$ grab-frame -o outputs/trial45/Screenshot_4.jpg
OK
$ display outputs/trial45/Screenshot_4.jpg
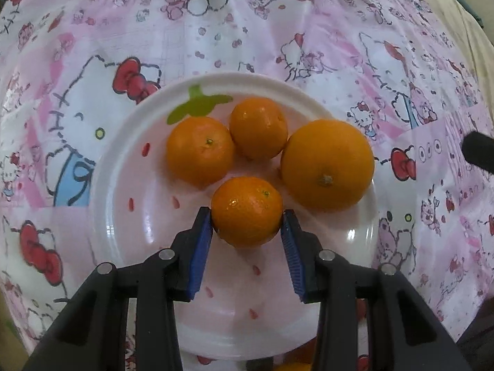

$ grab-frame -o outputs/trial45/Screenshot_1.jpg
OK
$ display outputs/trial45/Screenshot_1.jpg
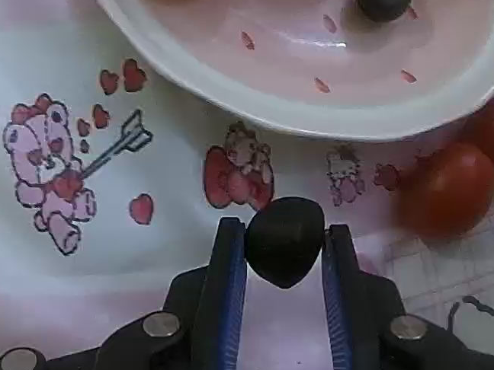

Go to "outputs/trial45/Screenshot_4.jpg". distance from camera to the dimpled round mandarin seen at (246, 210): 10.5 cm
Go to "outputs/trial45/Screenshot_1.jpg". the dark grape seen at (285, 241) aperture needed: 1.9 cm
